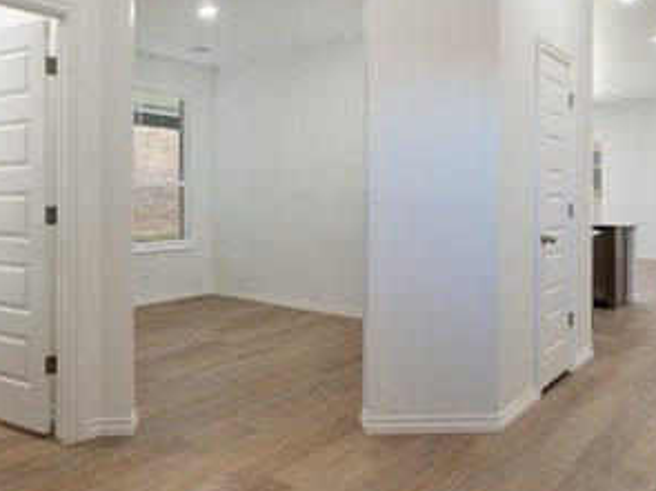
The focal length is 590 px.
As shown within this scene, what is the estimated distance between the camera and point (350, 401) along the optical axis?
3.50 metres

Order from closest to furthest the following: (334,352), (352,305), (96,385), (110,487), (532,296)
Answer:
(110,487) → (96,385) → (532,296) → (334,352) → (352,305)

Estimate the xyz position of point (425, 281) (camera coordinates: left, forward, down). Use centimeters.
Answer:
(-46, 303, 16)

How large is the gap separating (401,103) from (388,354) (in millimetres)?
1242

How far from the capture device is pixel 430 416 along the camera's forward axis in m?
3.08

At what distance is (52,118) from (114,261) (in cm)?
75

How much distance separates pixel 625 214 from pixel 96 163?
11.0 meters

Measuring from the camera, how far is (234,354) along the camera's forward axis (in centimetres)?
444

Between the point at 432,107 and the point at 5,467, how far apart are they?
101 inches

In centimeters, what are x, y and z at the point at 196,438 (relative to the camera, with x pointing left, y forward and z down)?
(66, 290, 93)

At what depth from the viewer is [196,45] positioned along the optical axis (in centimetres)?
585

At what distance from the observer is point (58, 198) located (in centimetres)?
263

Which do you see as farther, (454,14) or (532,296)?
(532,296)

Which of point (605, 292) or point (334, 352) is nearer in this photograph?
point (334, 352)

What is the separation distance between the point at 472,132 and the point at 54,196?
2.05 m

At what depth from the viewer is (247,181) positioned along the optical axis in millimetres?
6724

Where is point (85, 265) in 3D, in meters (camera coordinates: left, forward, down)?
(1.17, 2.70, 0.09)

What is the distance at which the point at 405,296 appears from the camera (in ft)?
9.91

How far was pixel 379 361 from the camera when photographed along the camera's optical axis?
3027mm

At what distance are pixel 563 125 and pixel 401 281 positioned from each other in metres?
1.72

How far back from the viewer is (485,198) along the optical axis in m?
3.00

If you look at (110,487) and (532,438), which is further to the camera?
(532,438)

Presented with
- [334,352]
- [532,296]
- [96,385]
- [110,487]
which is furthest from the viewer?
[334,352]
